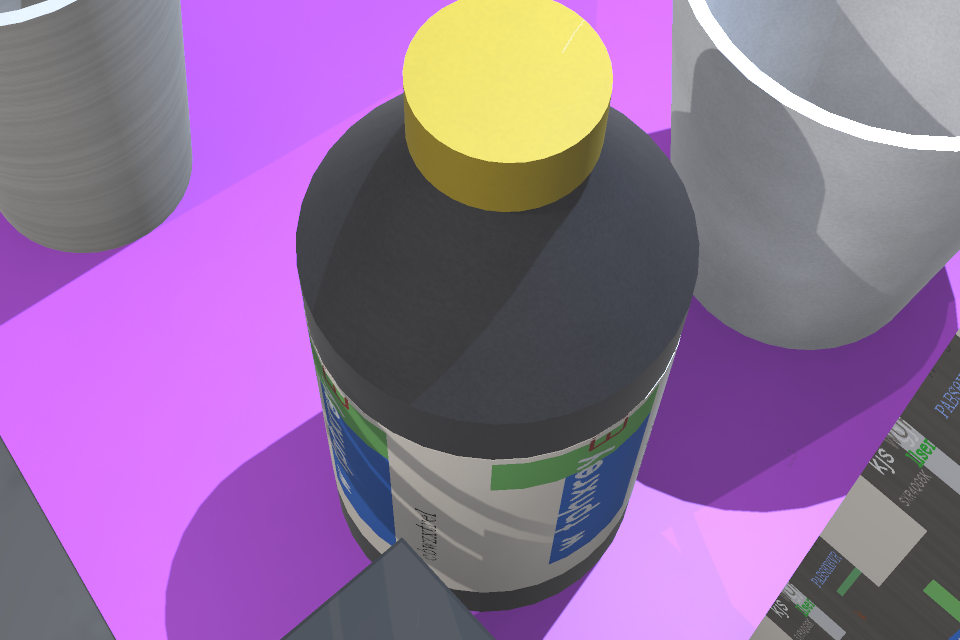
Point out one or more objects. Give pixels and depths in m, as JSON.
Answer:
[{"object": "bottle", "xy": [495, 302], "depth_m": 0.230}]

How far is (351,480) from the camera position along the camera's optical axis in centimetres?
30.0

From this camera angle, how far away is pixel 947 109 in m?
0.354

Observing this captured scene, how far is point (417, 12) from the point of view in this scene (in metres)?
0.410

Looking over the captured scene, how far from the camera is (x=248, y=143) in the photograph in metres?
0.389

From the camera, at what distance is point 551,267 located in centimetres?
22.8

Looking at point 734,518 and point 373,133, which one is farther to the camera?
point 734,518

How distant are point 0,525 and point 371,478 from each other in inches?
4.21

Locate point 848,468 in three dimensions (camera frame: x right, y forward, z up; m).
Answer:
(0.086, 0.352, -0.035)

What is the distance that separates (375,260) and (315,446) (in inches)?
4.89

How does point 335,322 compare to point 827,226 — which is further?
point 827,226

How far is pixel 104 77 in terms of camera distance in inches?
12.11

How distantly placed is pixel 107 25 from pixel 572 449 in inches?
4.93

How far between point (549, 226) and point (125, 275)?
176 millimetres

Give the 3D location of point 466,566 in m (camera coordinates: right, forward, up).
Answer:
(-0.003, 0.306, -0.050)

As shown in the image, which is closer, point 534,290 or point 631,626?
point 534,290

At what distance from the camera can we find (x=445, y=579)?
317 mm

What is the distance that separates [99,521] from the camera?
34.2 centimetres
